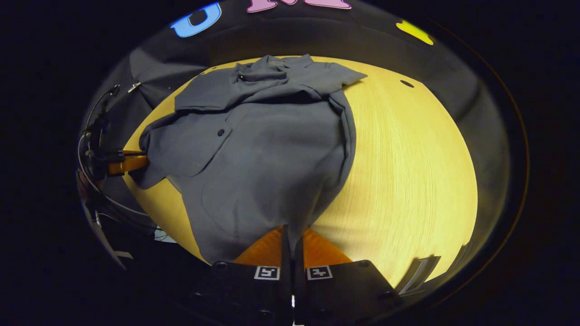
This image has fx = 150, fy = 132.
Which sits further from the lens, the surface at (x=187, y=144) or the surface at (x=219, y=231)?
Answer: The surface at (x=187, y=144)
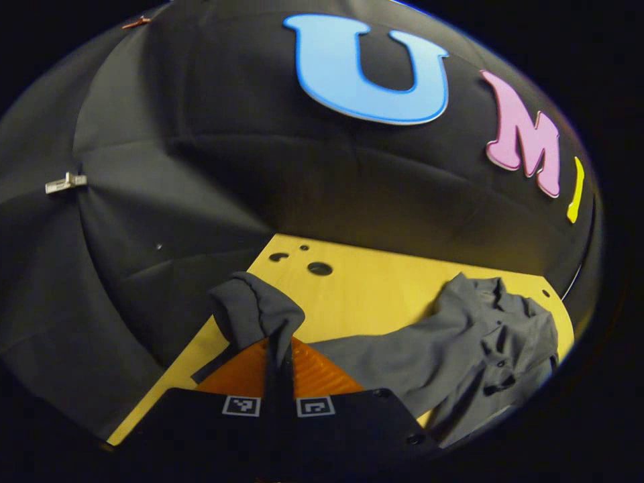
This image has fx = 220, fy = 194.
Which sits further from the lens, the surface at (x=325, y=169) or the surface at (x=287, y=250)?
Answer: The surface at (x=287, y=250)
